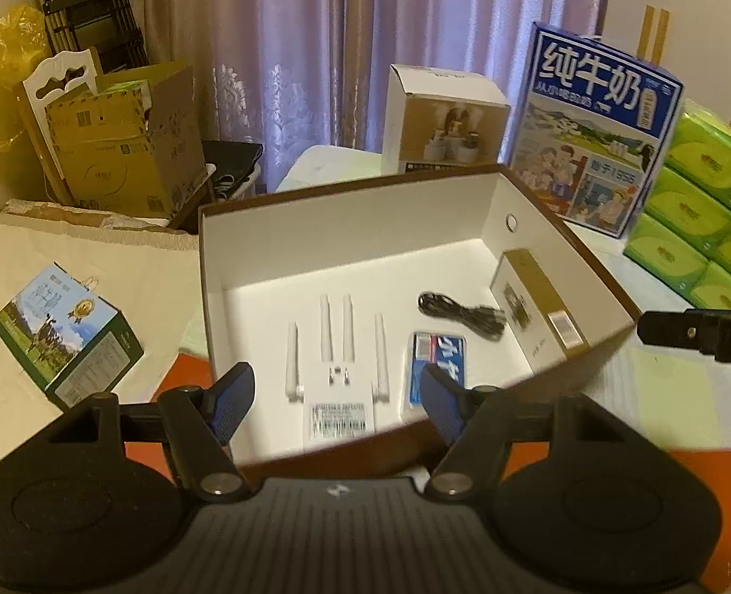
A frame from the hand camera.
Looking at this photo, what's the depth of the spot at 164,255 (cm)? 85.0 centimeters.
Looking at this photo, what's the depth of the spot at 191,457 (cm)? 6.7 centimeters.
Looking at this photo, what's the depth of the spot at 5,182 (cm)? 94.7 centimeters.
